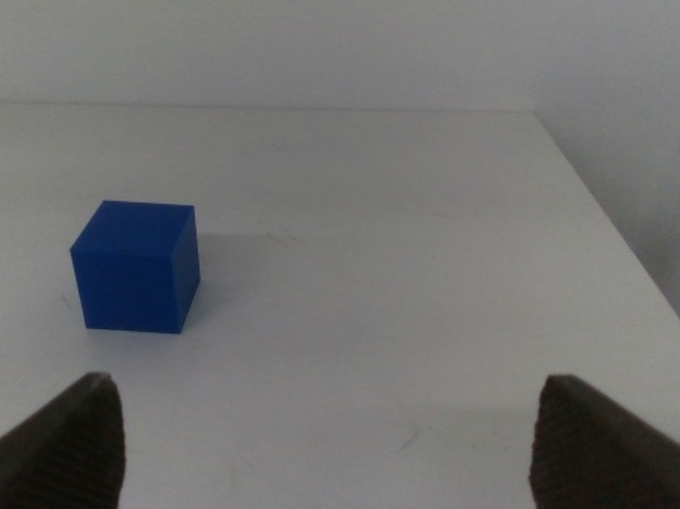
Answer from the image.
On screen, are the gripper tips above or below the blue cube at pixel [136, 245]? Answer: In the photo, the gripper tips are below the blue cube at pixel [136, 245].
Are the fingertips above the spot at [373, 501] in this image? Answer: Yes.
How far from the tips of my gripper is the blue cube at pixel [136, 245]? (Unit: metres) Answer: Estimated at 0.238 metres.
